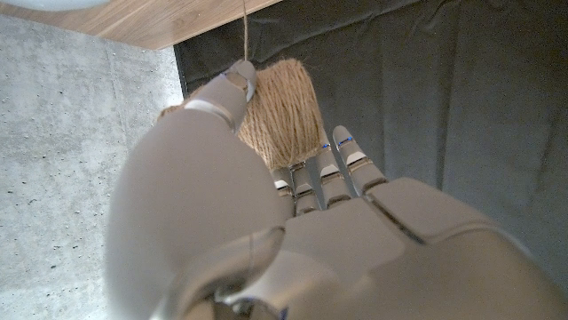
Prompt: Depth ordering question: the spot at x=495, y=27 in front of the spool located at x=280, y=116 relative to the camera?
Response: no

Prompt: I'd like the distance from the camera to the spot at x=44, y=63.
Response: 51 cm

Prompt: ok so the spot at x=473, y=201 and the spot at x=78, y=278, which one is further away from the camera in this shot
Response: the spot at x=78, y=278

